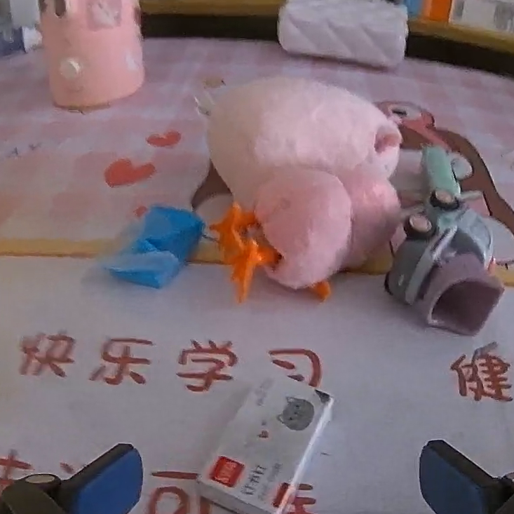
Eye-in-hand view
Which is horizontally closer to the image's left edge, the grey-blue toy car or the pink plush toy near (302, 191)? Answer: the pink plush toy
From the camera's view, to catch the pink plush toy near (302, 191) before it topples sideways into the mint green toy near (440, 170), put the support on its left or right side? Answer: right
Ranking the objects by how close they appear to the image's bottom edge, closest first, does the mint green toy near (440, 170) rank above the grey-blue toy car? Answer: no
